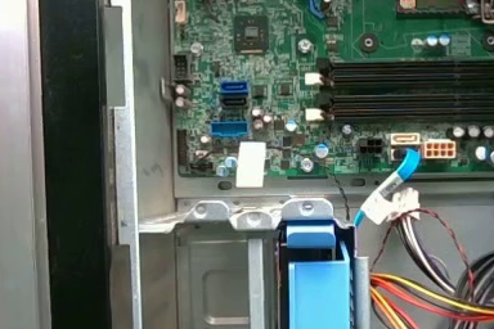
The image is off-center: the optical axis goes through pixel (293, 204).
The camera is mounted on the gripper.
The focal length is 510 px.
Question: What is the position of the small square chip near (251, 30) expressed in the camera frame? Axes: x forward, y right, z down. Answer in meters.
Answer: (0.306, -0.025, -0.105)

